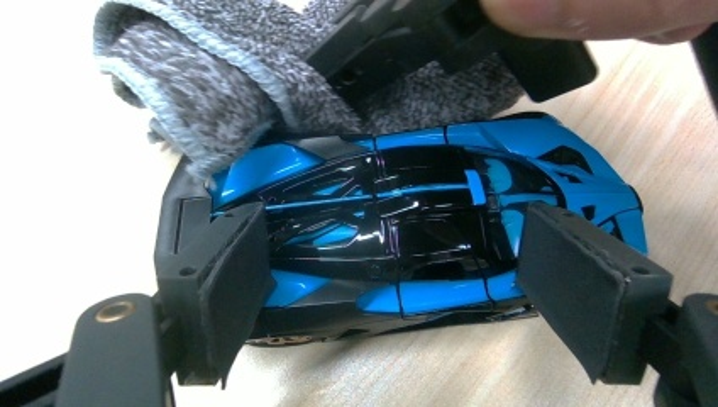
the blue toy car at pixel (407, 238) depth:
10.0 cm
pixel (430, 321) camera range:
10.7 cm
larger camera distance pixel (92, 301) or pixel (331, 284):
Pixel (92, 301)
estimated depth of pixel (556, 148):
12.4 cm
